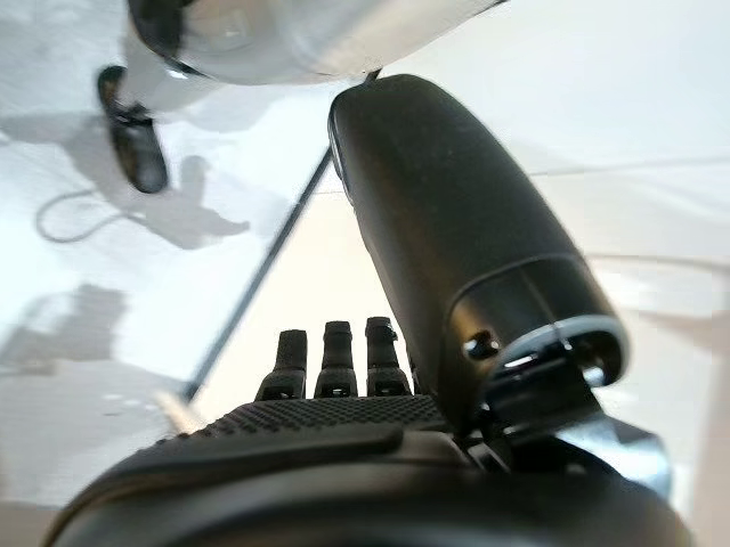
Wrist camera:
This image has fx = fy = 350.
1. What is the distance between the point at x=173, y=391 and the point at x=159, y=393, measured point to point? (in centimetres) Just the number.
3.2
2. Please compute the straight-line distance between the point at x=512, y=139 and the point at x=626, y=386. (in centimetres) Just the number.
36.0
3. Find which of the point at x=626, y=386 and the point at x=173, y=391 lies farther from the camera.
point at x=173, y=391
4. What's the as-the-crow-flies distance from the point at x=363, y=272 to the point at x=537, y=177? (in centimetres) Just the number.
28.4
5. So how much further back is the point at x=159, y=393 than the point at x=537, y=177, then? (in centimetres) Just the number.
37.7
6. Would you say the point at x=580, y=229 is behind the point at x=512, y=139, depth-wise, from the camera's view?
No
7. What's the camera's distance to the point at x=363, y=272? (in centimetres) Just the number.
57.2
